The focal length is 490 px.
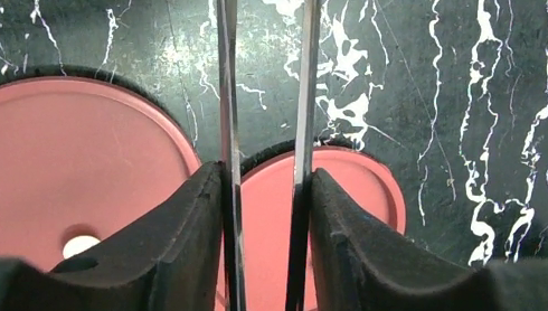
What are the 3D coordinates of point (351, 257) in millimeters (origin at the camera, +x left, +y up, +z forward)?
(-13, -16, 80)

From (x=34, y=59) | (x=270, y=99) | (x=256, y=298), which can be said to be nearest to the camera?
(x=34, y=59)

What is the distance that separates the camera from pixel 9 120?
230 mm

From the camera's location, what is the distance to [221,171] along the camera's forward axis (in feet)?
0.452

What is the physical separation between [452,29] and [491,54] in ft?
0.132

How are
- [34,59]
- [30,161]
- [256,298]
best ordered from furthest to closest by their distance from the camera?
[256,298], [30,161], [34,59]

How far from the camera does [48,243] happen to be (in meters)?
0.268

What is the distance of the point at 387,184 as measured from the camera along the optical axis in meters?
0.320

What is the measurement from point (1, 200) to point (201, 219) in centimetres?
19.5

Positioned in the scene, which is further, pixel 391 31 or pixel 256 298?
pixel 256 298

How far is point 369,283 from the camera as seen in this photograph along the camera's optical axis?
0.206ft

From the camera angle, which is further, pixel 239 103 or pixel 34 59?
pixel 239 103

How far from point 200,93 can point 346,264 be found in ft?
0.644

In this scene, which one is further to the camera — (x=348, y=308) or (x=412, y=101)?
(x=412, y=101)

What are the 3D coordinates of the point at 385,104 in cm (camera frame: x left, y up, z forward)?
(-7.0, 3.3, 30.5)

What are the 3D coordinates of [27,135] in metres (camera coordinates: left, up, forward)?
(0.122, 0.010, 0.237)

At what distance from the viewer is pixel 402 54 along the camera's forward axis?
11.48 inches

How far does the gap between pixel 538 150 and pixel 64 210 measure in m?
0.340

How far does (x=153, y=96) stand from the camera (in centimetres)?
25.3

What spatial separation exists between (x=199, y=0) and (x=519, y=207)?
12.35 inches

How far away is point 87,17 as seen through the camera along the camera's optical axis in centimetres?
22.3

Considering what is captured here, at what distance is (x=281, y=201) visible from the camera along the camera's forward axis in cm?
30.9

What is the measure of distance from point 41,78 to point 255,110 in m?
0.112
